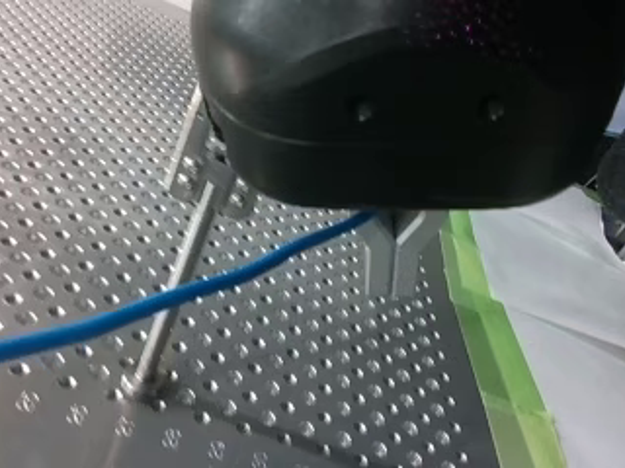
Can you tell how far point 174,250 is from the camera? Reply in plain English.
The distance from the camera to point 174,250 is 37.1 cm.
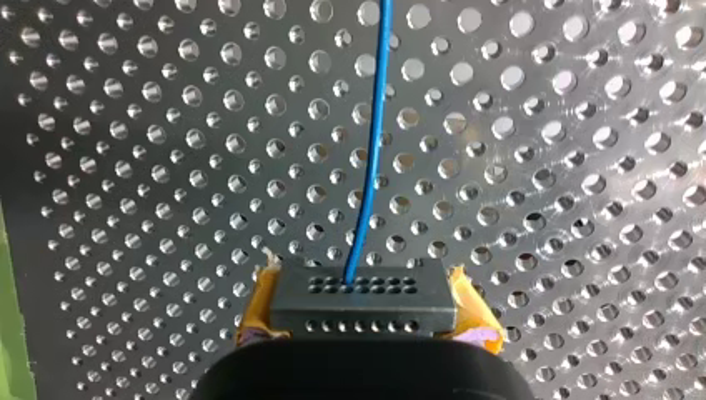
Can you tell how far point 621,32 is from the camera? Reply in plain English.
The distance from the camera to point 621,32 is 19.0 cm.
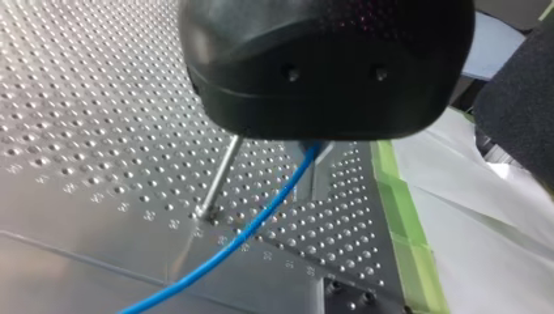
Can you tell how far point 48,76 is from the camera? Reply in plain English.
The distance from the camera to point 48,76 is 38.5 cm.
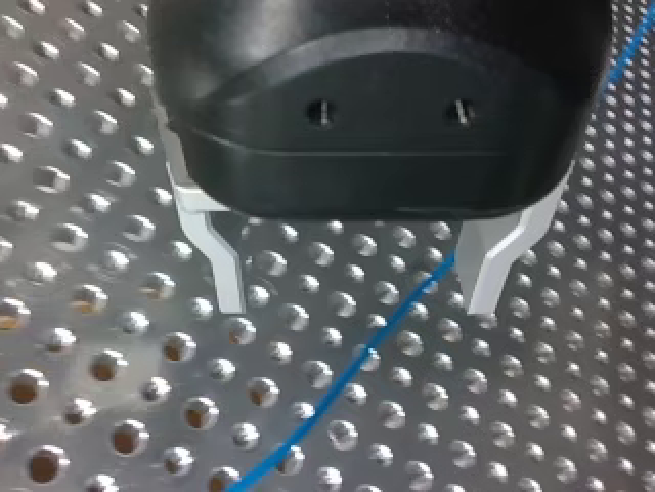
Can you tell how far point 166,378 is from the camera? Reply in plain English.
The distance from the camera to point 166,378 is 17.0 cm.
